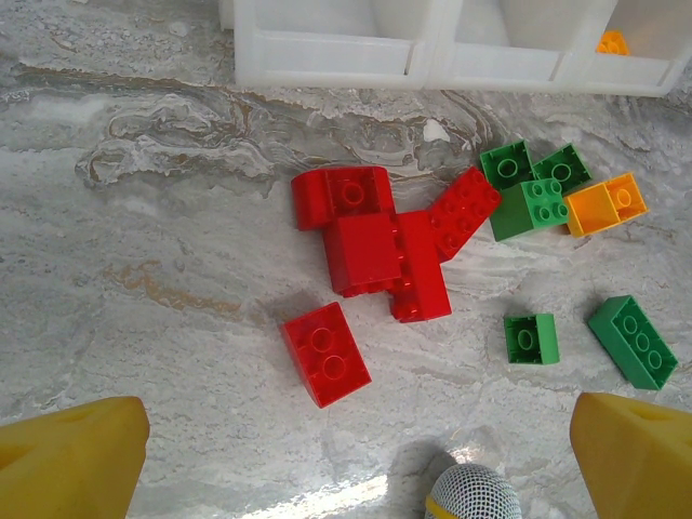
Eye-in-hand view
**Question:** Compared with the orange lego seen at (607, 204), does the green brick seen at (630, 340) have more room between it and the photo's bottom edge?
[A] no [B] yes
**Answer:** A

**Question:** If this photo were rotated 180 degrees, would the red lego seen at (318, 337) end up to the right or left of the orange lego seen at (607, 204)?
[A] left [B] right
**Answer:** B

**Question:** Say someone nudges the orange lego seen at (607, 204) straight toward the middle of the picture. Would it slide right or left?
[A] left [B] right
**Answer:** A

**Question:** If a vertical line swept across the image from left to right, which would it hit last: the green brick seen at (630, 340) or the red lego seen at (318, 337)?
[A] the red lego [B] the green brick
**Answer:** B

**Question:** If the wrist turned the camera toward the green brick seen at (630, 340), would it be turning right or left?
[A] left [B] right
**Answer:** B

